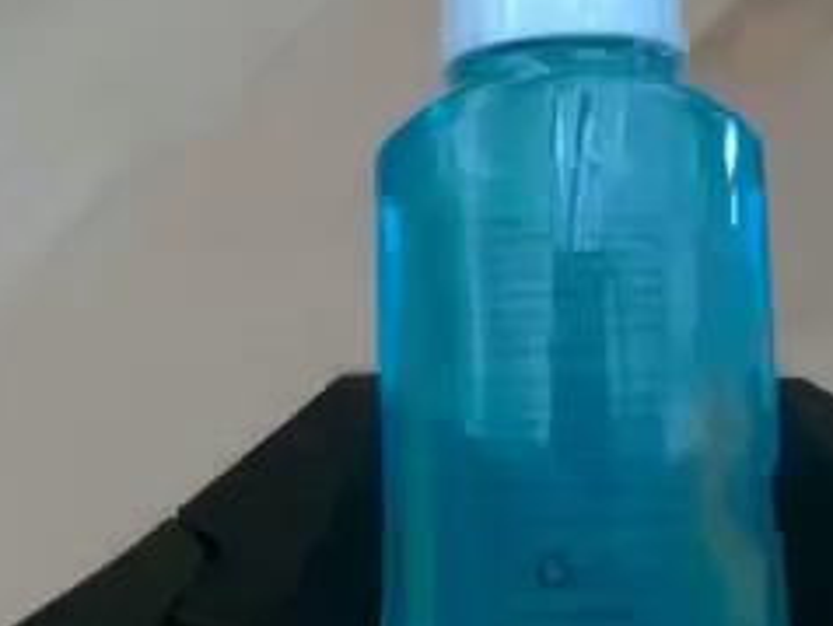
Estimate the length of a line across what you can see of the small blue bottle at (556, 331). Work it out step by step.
Physical size ≈ 3.3 cm
Edge pixels: (376, 334), (771, 329)
Apparent size = √((771 - 376)² + (334 - 329)²) = 395 px
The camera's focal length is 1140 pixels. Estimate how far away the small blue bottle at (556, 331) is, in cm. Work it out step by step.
Depth = focal length × physical size / apparent size = 1140 × 3.3 / 395 = 9.5 cm
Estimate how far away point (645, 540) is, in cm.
8.4
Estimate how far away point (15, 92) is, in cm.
19.1
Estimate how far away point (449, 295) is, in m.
0.090
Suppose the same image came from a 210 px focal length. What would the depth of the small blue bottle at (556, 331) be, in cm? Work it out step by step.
Depth = focal length × physical size / apparent size = 210 × 3.3 / 395 = 1.8 cm
